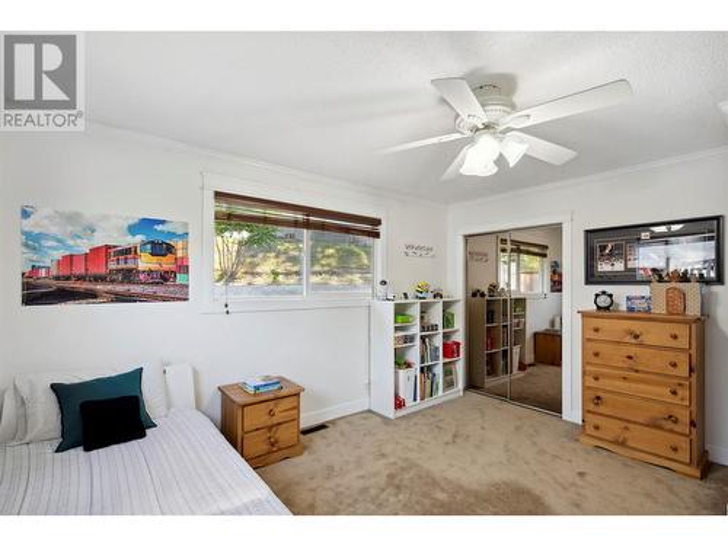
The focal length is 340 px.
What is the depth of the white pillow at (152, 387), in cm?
229.3
